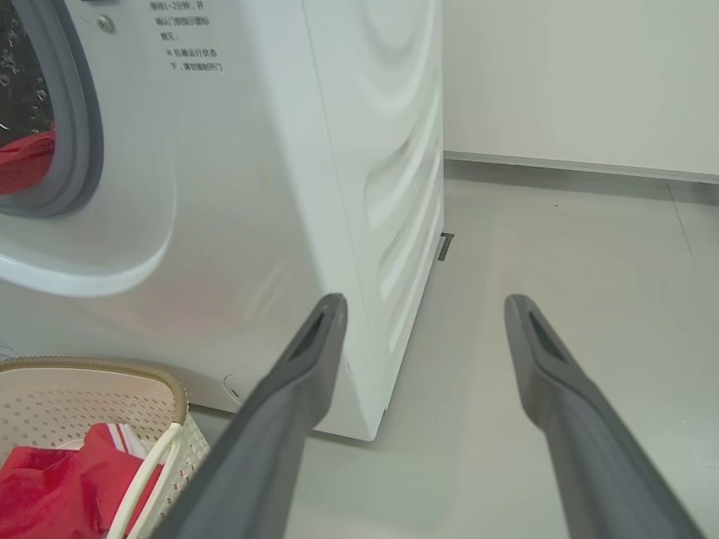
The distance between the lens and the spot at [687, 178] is 0.739 metres.
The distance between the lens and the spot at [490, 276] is 0.704 metres.
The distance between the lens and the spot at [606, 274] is 0.664 metres.
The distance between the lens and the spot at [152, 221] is 0.333 metres.
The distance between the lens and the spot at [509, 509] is 0.409 metres.
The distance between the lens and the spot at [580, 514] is 0.057 metres.
